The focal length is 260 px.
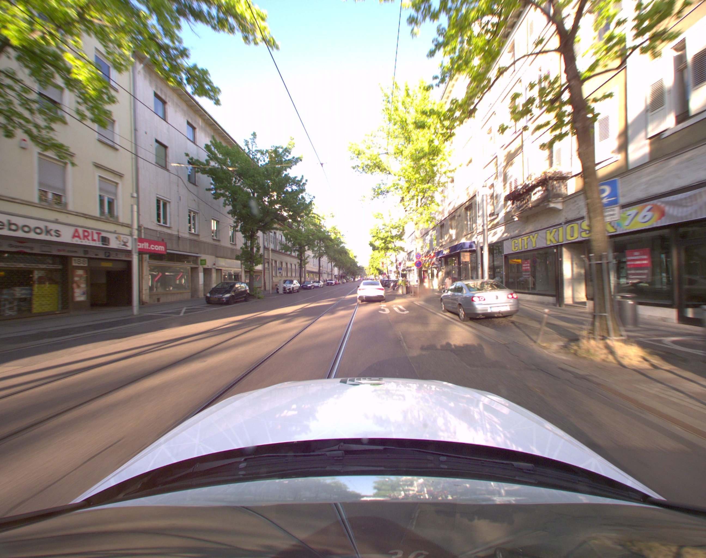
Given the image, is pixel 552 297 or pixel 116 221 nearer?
pixel 552 297

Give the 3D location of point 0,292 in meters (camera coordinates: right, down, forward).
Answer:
(-14.52, 0.61, 10.72)

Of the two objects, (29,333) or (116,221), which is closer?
(29,333)

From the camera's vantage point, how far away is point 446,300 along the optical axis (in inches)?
459

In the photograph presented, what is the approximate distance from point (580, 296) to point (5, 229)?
71.9ft

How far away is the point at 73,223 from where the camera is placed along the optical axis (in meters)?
13.1

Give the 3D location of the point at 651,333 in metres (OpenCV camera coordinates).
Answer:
(6.76, 1.28, 6.08)

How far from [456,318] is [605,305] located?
5.05 meters

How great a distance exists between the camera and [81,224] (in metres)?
13.5

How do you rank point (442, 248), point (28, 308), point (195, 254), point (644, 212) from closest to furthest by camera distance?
point (644, 212) → point (28, 308) → point (195, 254) → point (442, 248)

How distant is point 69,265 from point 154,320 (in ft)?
17.9

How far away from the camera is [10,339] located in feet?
27.1

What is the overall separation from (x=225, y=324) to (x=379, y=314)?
603 cm

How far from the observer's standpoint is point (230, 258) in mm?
28053

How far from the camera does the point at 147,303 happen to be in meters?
17.4

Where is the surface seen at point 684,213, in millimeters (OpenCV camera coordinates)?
(8313, -1608, 6721)

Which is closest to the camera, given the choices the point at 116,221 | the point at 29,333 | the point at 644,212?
the point at 644,212

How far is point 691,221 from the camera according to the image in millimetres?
6803

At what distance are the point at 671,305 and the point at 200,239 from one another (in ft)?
90.8

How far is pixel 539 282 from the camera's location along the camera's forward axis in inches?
630

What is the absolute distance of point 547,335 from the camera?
6.59 m

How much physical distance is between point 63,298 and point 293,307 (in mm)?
11016

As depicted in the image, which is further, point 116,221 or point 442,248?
point 442,248
